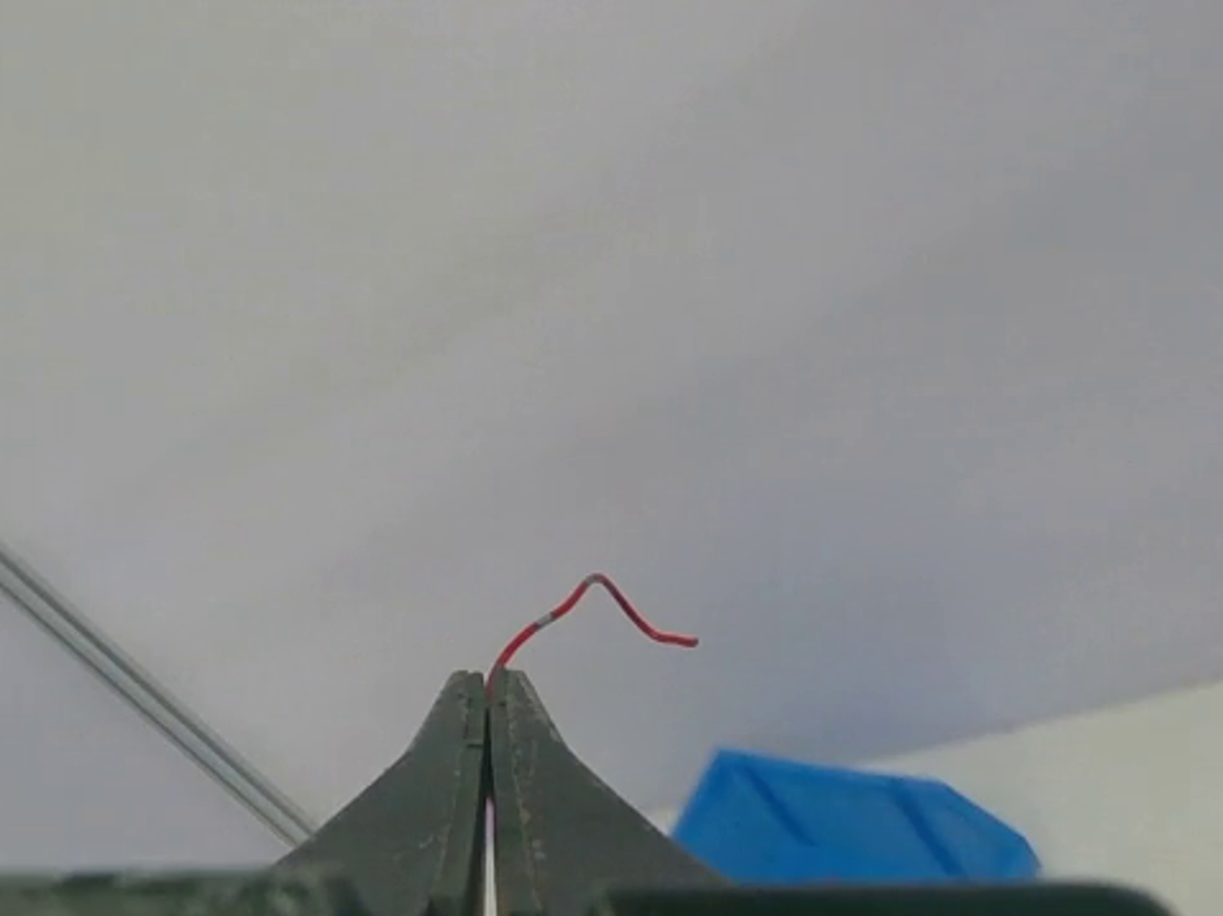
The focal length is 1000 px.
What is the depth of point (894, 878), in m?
0.801
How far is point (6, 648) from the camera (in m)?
0.982
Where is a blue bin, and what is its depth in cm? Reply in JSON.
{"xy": [768, 822], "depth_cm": 85.3}
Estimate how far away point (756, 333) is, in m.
0.655
